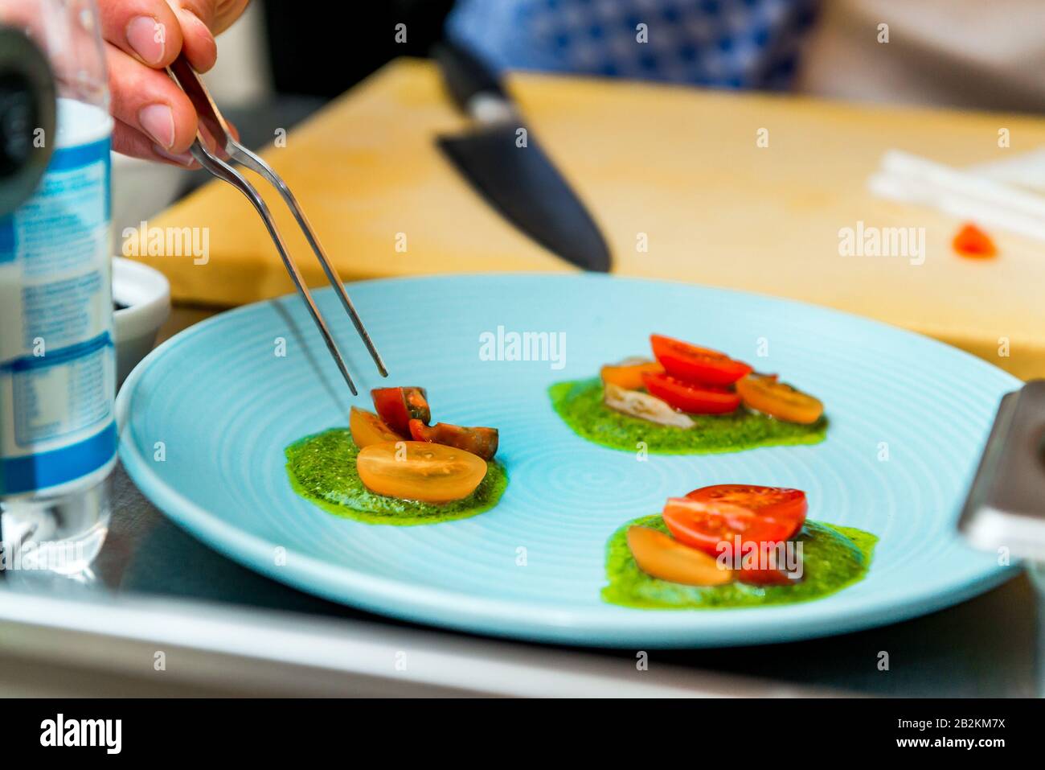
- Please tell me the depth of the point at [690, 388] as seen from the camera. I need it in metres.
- 0.610 m or so.
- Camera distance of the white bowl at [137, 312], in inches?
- 23.2 in, roughly.
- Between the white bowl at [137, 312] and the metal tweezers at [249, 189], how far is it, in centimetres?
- Approximately 5.3 cm.
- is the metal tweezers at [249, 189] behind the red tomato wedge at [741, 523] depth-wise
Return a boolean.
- true
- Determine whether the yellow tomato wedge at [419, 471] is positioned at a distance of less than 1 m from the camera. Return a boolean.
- true
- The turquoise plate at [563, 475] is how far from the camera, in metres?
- Roughly 0.570 m from the viewpoint.
